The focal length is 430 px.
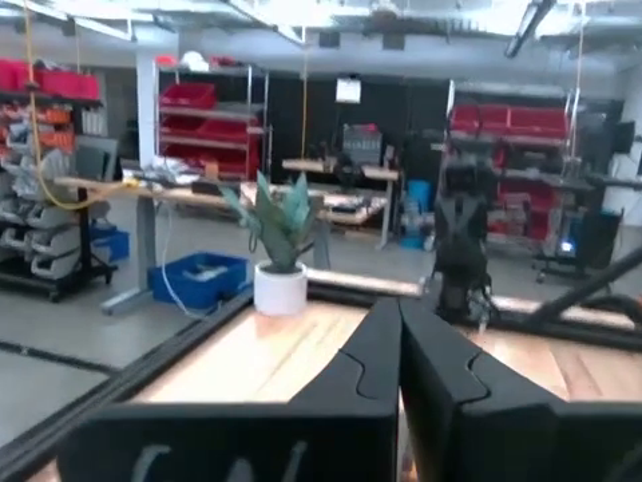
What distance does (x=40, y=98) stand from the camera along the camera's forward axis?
8.736 ft

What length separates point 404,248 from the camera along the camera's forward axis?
181.62 inches

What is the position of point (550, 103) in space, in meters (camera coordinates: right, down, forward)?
(2.327, -1.394, 4.195)

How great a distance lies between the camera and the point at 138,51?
17.559 ft

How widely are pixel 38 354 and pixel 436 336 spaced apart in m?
2.688

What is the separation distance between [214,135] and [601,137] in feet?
13.611

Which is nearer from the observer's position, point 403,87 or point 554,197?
point 554,197

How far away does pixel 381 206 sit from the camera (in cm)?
252.2

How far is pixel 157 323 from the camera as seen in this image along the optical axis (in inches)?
105.34

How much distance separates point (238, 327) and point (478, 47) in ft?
15.937

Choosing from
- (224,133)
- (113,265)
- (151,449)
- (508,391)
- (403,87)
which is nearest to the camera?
(151,449)

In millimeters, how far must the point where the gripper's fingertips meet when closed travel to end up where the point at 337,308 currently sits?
722

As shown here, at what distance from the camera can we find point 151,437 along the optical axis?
0.117ft

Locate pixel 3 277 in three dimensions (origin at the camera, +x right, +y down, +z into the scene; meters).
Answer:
(-2.044, 0.239, 2.960)

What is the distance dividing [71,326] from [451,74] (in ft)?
14.046

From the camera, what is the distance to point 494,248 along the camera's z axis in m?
4.454

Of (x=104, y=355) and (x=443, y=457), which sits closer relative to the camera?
(x=443, y=457)

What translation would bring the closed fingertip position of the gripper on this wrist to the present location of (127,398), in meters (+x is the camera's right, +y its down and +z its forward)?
(-0.244, 0.163, 0.412)

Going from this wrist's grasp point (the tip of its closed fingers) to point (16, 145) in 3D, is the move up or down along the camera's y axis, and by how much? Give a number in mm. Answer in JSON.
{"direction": "up", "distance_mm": 588}

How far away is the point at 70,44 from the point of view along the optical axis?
17.155 feet

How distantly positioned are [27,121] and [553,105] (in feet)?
14.387

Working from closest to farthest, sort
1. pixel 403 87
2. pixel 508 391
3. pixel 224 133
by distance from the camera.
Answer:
pixel 508 391, pixel 403 87, pixel 224 133

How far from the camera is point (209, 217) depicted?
487.8 centimetres

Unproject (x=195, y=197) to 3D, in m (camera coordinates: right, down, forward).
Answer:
(-0.659, -0.230, 2.367)

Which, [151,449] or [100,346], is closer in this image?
[151,449]

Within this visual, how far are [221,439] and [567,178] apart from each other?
4352mm

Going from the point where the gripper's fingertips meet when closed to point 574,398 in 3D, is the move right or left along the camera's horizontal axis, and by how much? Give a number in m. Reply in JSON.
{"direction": "right", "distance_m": 0.323}
